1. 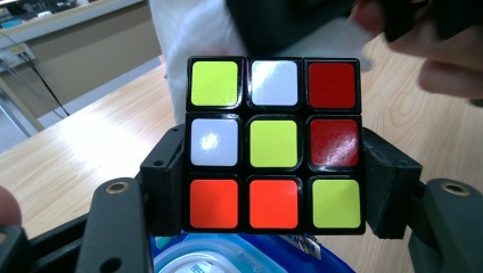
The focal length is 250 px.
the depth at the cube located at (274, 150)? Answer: Measured from the camera, the cube located at (274, 150) is 3.2 inches away.
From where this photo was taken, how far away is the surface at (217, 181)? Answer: The distance from the camera to the surface at (217, 181) is 3.2 inches.
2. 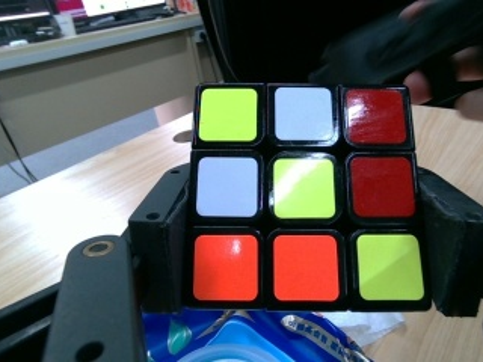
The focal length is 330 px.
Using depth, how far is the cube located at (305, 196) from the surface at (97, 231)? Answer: The estimated distance from the surface at (97, 231) to the cube located at (305, 196) is 12.1 inches.
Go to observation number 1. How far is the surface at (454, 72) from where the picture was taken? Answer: The camera sees the surface at (454, 72) at a depth of 4.7 inches.
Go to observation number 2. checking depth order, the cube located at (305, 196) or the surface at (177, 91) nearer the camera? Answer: Depth-wise, of the cube located at (305, 196) and the surface at (177, 91), the nearer is the cube located at (305, 196).
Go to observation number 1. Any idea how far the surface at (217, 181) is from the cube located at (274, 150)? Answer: The estimated distance from the cube located at (274, 150) to the surface at (217, 181) is 0.8 inches.
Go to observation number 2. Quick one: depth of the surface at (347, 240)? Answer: Seen from the camera, the surface at (347, 240) lies at a depth of 3.2 inches.
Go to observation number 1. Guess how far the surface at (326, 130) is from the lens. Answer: The surface at (326, 130) is at a depth of 3.2 inches.
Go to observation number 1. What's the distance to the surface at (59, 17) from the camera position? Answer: In camera coordinates, the surface at (59, 17) has a depth of 48.4 inches.
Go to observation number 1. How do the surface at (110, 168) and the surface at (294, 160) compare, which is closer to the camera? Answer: Between the surface at (110, 168) and the surface at (294, 160), the lens is nearest to the surface at (294, 160).
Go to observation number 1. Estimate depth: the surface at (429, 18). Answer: The surface at (429, 18) sits 4.2 inches from the camera.
